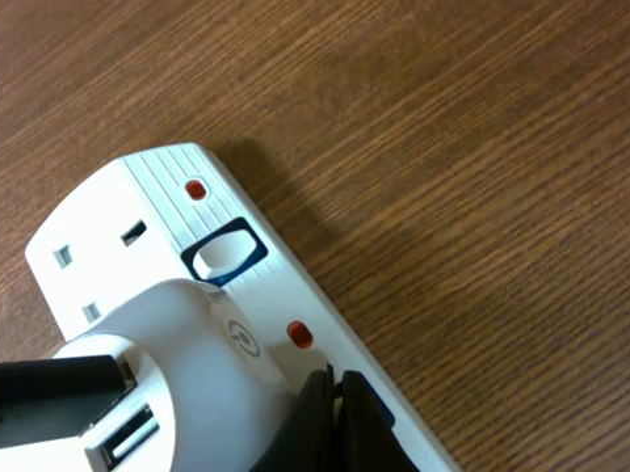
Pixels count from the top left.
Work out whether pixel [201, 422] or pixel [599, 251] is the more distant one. pixel [599, 251]
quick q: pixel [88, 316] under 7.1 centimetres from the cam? No.
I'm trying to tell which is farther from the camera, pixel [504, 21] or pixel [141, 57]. pixel [141, 57]
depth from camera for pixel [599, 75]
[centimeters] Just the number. 12.3
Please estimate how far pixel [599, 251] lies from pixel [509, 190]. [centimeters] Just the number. 2.9
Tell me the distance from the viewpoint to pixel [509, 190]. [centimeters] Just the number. 12.3
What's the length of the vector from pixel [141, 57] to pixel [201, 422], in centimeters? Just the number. 16.0
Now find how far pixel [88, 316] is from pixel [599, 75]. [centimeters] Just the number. 16.8
